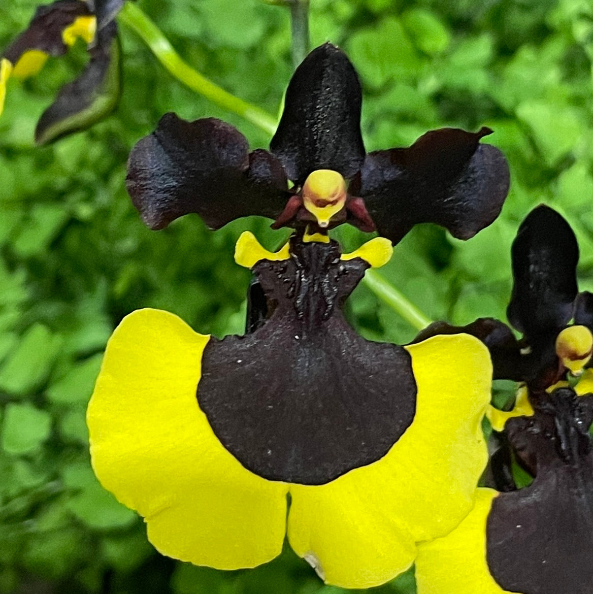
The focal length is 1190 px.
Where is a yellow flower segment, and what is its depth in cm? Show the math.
Pixel: (250, 504)
Edge pixels: (90, 436), (476, 481)
Span in the image = √((476 - 90)² + (481 - 436)²) = 389 px
True span ≈ 2.5 cm
Distance from the camera = focal length · true span / span in the image = 1190 · 2.5 / 389 = 7.6 cm
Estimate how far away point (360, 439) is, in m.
0.075
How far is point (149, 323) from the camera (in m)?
0.079
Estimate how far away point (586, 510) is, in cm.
8.0
